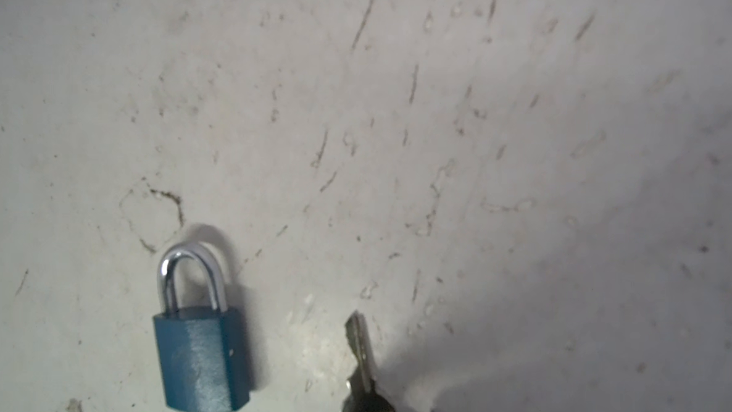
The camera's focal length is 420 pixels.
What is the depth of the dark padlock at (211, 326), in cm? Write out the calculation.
True size: about 2.4 cm
Opposite edges: (155, 335), (243, 322)
Size in the image = sqrt((243 - 155)^2 + (335 - 322)^2) = 89 px
Distance = focal length * true size / size in the image = 420 * 2.4 / 89 = 11.3 cm
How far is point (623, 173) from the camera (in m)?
0.077
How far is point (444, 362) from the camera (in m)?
0.095
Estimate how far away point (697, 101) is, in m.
0.072
